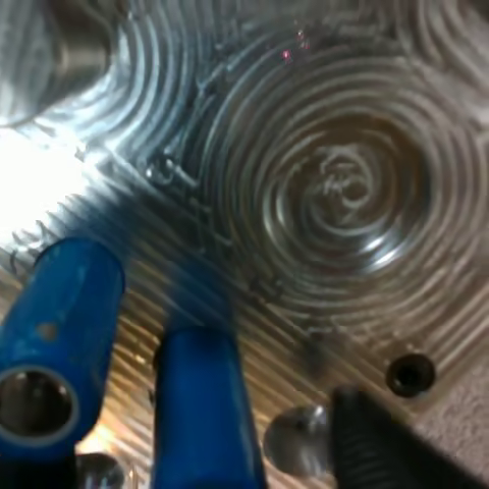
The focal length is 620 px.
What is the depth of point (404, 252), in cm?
12.2
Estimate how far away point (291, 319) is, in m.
0.126
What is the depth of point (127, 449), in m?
0.135
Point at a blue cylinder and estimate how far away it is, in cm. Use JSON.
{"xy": [35, 392], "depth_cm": 8.4}
